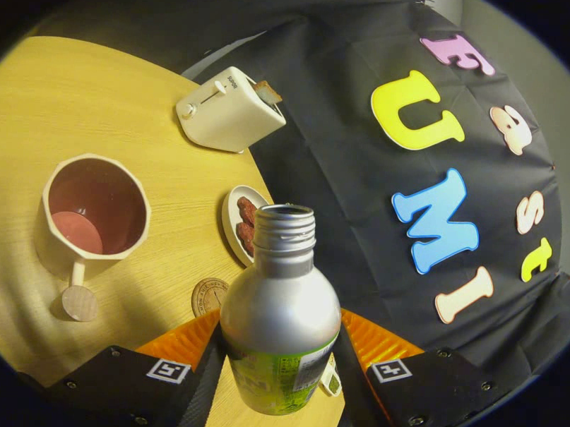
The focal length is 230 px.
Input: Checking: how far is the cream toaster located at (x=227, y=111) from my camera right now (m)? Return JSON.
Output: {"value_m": 0.365}
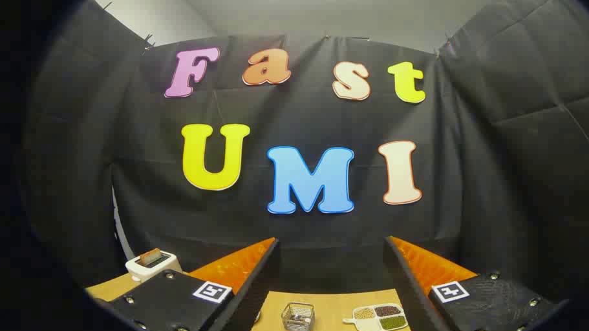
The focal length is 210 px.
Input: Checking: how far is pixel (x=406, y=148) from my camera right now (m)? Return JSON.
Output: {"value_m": 0.761}
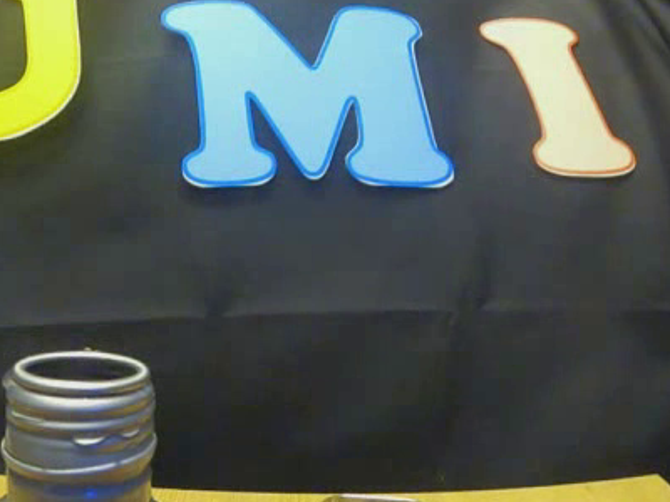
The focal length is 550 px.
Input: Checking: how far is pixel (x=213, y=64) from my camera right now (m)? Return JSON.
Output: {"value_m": 0.617}
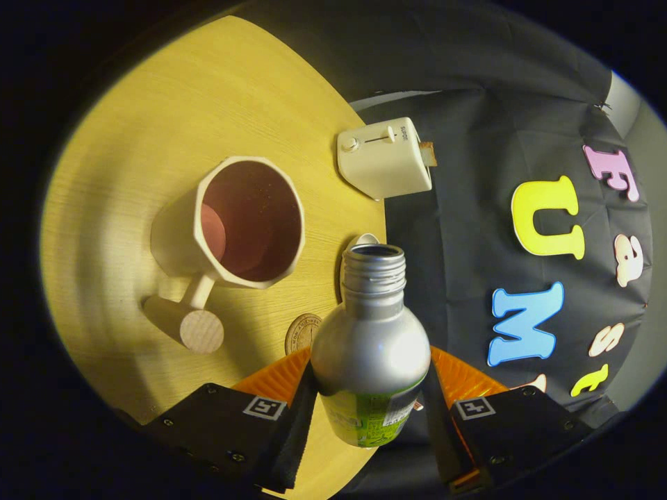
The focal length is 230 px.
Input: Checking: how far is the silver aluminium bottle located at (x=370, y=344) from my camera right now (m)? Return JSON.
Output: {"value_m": 0.089}
